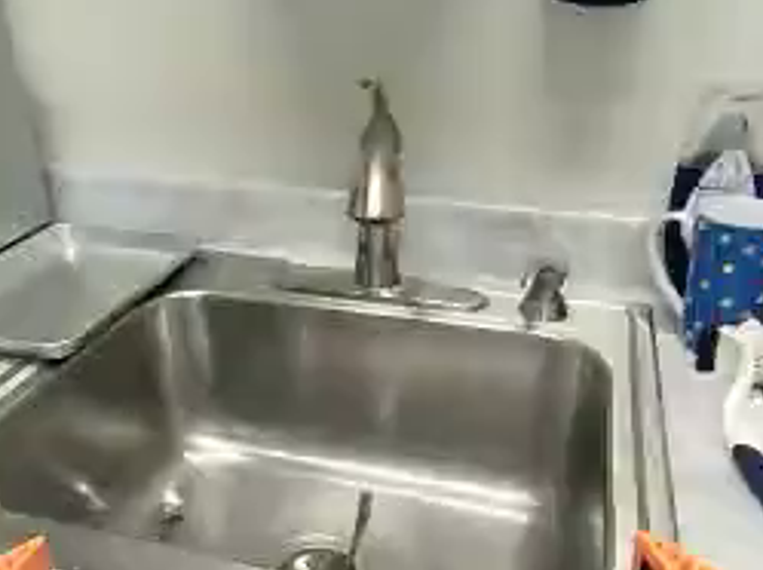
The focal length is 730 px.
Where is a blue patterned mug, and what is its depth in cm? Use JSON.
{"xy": [740, 237], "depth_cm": 66.8}
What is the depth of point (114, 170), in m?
1.010
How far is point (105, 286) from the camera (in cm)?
89.8
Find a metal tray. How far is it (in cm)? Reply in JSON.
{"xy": [38, 298], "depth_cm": 87.0}
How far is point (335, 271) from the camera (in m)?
0.926
